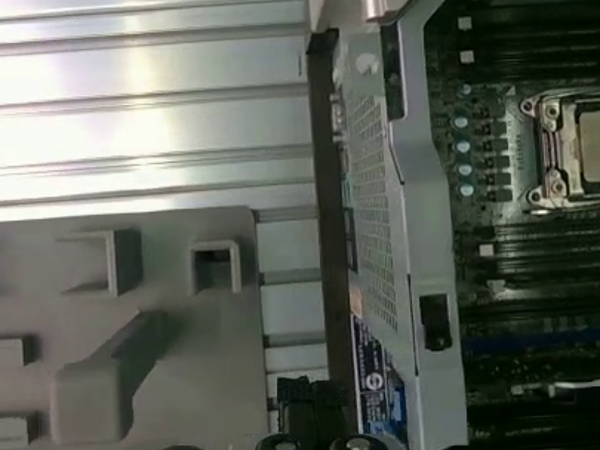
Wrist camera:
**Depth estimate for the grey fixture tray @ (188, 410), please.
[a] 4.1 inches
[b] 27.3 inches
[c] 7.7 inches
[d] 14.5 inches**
d

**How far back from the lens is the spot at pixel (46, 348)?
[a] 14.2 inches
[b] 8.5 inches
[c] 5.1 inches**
a

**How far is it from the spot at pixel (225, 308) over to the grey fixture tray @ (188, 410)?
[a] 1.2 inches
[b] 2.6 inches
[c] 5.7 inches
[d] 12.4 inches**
b

